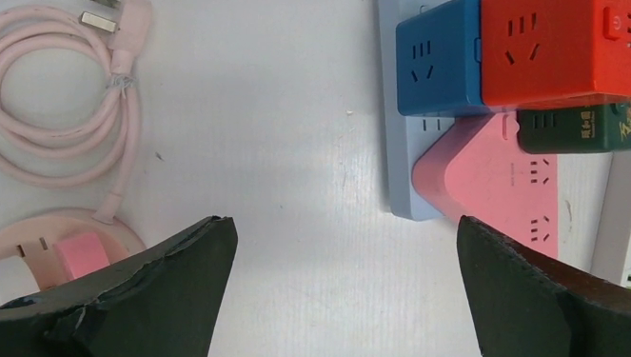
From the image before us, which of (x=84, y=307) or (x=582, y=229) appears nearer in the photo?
(x=84, y=307)

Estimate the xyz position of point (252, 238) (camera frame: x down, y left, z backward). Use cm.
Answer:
(4.2, 4.6, -30.2)

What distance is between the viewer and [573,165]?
1.069 feet

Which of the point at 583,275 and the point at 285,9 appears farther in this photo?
the point at 285,9

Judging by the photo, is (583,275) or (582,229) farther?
(582,229)

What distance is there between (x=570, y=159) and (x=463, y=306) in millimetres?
148

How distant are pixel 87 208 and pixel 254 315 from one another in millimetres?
135

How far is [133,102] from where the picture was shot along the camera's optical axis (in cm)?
27.8

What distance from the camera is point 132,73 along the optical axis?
28.7 cm

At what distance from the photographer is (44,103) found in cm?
28.2

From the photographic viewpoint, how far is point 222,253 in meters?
0.144

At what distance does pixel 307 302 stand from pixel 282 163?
10.4cm

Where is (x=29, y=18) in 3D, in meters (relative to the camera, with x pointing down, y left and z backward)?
(-0.101, 0.179, -0.269)

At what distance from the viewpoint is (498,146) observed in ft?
0.868

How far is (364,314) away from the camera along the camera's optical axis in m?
0.313

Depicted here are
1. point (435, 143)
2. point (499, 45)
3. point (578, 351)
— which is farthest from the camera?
point (435, 143)

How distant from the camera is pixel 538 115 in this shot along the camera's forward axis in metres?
0.253

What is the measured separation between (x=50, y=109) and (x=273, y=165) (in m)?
0.148

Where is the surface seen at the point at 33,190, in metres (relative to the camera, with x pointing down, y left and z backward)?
(0.008, 0.188, -0.287)

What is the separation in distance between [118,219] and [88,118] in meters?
0.069

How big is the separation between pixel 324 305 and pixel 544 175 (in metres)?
0.186

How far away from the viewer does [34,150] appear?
0.280 m

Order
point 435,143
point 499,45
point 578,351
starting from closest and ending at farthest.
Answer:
point 578,351 < point 499,45 < point 435,143
